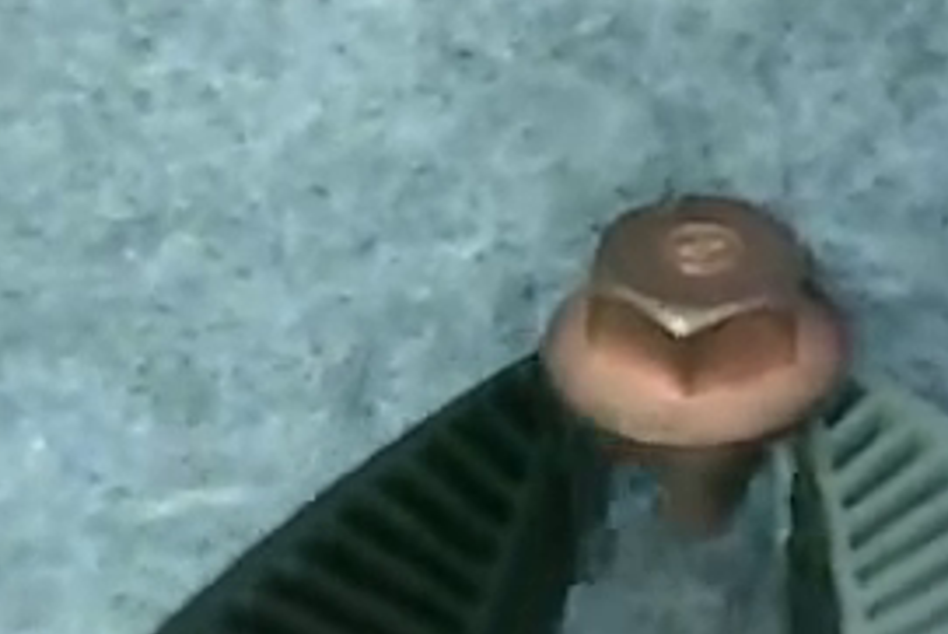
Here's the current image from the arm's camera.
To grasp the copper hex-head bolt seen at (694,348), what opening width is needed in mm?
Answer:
18 mm
